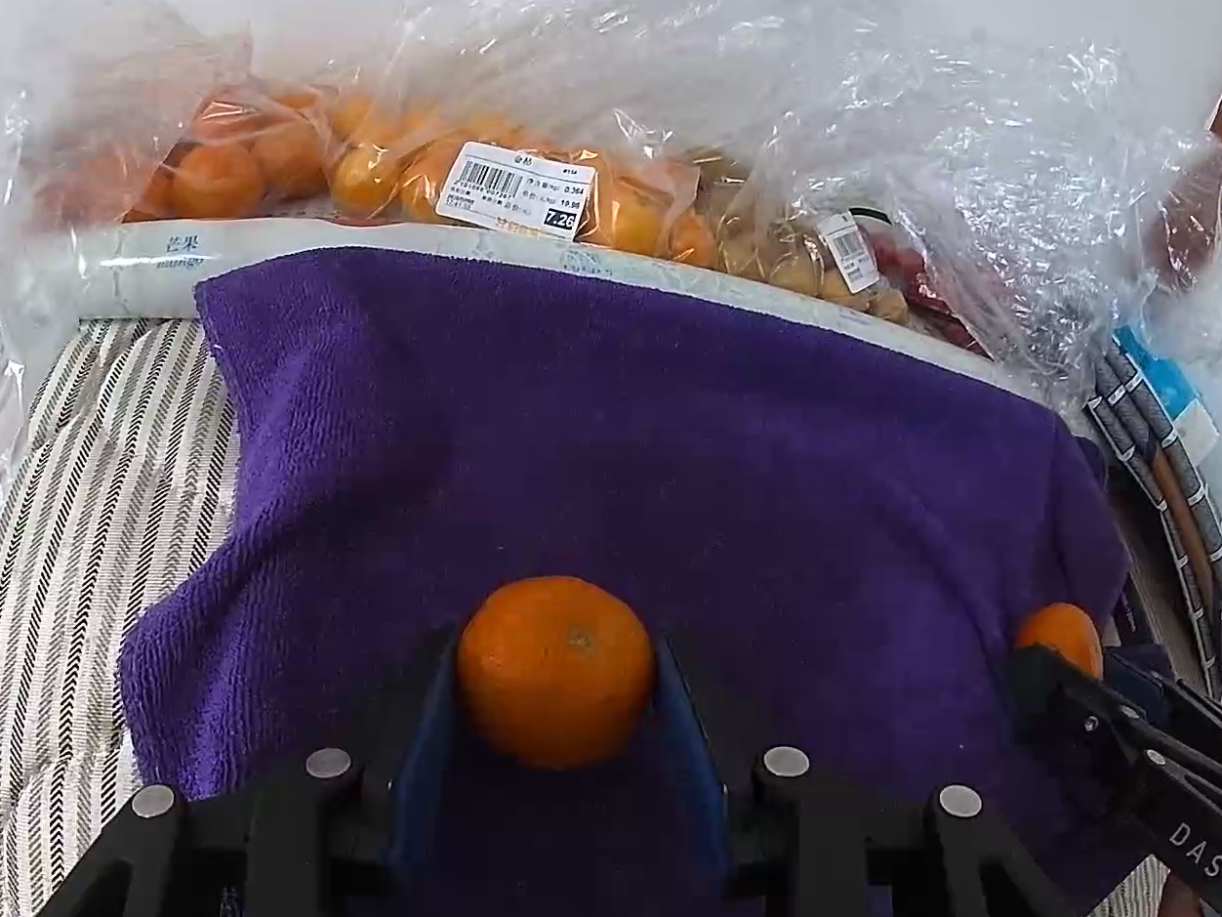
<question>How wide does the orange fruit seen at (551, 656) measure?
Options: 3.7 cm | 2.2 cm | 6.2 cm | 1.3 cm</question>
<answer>3.7 cm</answer>
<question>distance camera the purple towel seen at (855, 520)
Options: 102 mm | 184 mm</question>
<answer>184 mm</answer>
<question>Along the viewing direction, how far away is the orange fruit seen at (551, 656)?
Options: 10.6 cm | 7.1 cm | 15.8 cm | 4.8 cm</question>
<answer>10.6 cm</answer>
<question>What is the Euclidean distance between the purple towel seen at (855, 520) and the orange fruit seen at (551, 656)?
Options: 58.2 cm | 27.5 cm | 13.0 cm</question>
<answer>13.0 cm</answer>
